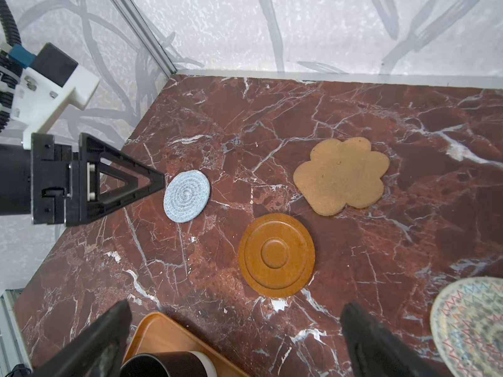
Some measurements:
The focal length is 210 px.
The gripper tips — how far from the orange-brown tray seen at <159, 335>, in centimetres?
The fingertips are 30.2 centimeters from the orange-brown tray seen at <159, 335>.
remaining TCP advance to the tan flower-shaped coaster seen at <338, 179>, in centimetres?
The tan flower-shaped coaster seen at <338, 179> is 22.1 centimeters ahead.
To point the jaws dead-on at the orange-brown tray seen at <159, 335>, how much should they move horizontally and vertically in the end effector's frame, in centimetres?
The alignment correction needed for the orange-brown tray seen at <159, 335> in the gripper's own frame is 10.8 centimeters left and 24.7 centimeters down.
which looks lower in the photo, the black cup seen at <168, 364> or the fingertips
The black cup seen at <168, 364> is lower in the photo.
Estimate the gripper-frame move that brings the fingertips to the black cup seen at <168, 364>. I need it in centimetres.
6.3 centimeters left, 15.6 centimeters down and 5.6 centimeters forward to reach the black cup seen at <168, 364>.
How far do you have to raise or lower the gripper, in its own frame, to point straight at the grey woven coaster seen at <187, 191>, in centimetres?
The up/down move of the end effector in its own frame that lines it up with the grey woven coaster seen at <187, 191> is 10.6 centimeters down.
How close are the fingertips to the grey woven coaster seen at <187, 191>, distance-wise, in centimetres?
Looks like 34.2 centimeters.
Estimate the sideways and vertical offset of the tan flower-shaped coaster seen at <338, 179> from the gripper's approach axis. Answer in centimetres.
The alignment correction needed for the tan flower-shaped coaster seen at <338, 179> in the tool frame is 15.8 centimeters right and 4.1 centimeters down.
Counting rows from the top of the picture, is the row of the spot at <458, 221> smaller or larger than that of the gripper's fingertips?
The row number is smaller for the spot at <458, 221>.
